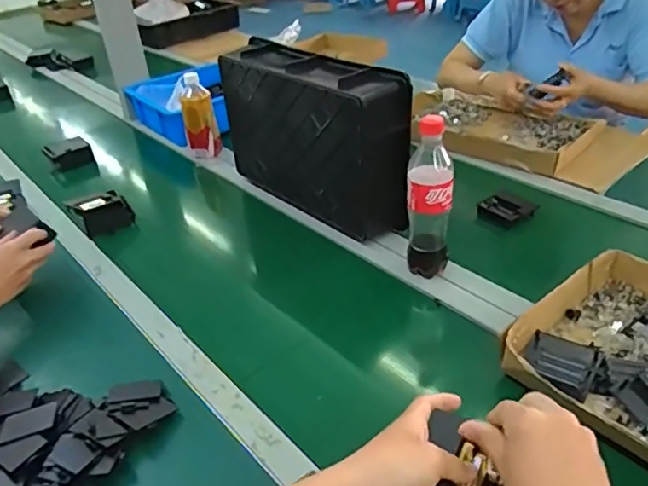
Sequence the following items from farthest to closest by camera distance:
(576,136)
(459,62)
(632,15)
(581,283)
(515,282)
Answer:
(459,62) > (632,15) > (576,136) > (515,282) > (581,283)

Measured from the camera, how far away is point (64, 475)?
60.3cm

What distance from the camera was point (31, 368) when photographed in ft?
2.61

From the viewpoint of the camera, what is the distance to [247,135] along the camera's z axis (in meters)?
1.09

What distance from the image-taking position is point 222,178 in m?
1.27

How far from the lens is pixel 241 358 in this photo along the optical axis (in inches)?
60.34

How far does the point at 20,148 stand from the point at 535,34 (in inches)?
58.27

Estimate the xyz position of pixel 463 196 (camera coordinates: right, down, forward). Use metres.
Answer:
(0.250, -0.083, 1.019)

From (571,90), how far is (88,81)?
1735 mm

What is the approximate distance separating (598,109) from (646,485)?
1.11 metres

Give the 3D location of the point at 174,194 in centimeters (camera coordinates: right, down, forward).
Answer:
(-41.2, -13.3, 156.2)

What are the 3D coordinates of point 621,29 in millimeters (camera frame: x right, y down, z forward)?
(692, -498, 1321)

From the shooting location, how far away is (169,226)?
1.59 metres

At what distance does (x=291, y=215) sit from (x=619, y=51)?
0.89m

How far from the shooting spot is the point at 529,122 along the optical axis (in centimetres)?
130.8

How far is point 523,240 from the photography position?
1001mm

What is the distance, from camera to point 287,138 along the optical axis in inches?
38.48

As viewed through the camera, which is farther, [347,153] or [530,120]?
[530,120]

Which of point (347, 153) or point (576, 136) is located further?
point (576, 136)

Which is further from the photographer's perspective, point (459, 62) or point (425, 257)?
point (459, 62)

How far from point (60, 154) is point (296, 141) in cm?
68.6

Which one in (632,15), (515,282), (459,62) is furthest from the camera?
(459,62)

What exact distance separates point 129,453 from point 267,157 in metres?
0.59
